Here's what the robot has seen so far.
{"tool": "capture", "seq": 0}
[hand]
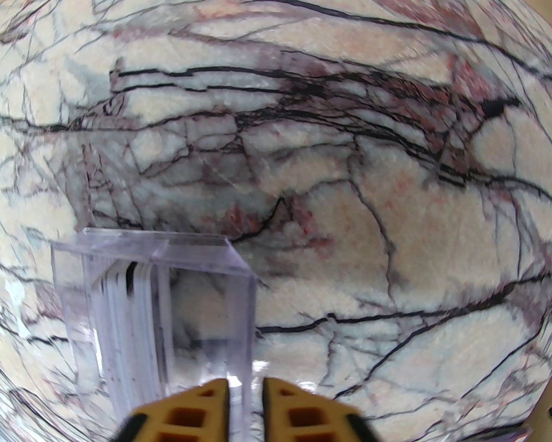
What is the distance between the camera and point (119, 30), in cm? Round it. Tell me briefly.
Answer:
Somewhere near 15 cm.
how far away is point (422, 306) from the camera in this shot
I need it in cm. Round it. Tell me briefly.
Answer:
Point (422, 306) sits about 13 cm away.
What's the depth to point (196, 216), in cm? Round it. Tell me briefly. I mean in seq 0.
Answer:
About 15 cm.
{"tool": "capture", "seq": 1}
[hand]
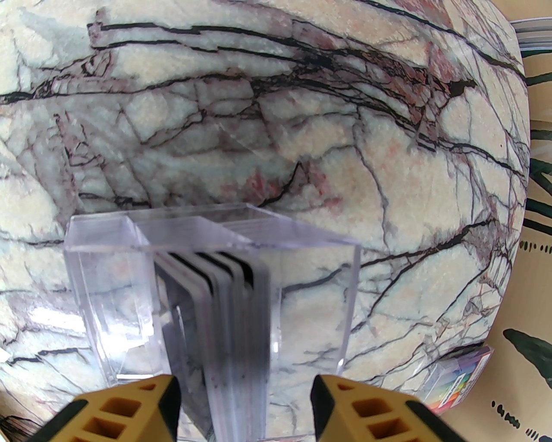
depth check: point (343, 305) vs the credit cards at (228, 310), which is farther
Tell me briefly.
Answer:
Point (343, 305).
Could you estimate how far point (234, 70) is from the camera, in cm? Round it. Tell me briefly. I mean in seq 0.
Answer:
14 cm, roughly.
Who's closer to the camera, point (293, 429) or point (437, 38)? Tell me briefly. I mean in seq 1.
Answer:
Should be point (437, 38).
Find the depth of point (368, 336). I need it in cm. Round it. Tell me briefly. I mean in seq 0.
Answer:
It's about 14 cm away.
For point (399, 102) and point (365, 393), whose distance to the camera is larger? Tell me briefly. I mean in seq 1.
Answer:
Looks like point (399, 102).
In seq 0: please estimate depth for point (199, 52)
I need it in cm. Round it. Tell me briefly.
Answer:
About 14 cm from the camera.
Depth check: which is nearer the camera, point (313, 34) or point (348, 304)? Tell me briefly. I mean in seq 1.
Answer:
Going with point (313, 34).
